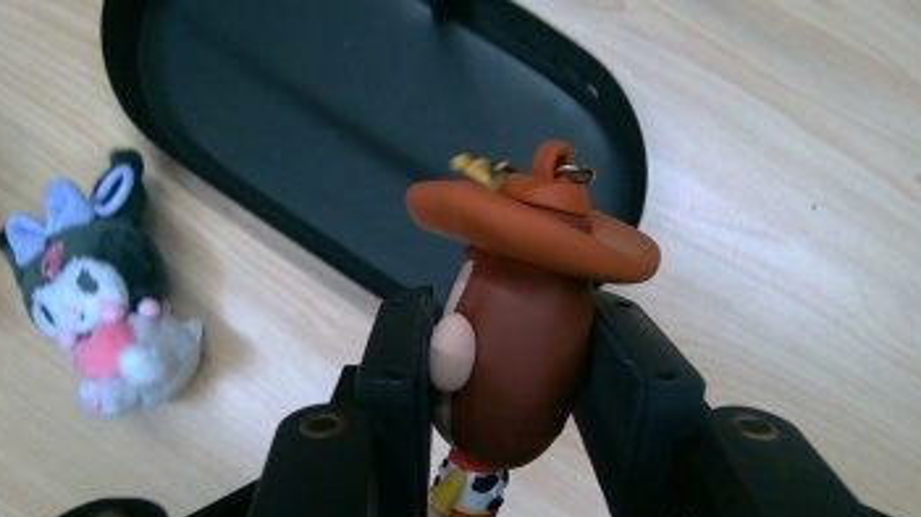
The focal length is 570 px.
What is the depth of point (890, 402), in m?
0.285
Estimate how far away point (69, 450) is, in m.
0.319
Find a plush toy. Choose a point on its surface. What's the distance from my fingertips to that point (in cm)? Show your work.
Where the fingertips would meet: pixel (503, 347), depth ≈ 11.2 cm
Plush toy: pixel (82, 255), depth ≈ 26.6 cm
Forward = object depth - fingertip depth = 26.6 - 11.2 = 15.4 cm
Right of the fingertips ≈ -18.5 cm
Down from the fingertips ≈ -3.4 cm
Distance = sqrt(forward^2 + right^2 + down^2) = sqrt(15.4^2 + (-18.5)^2 + (-3.4)^2) = 24.3 cm
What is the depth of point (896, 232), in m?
0.285
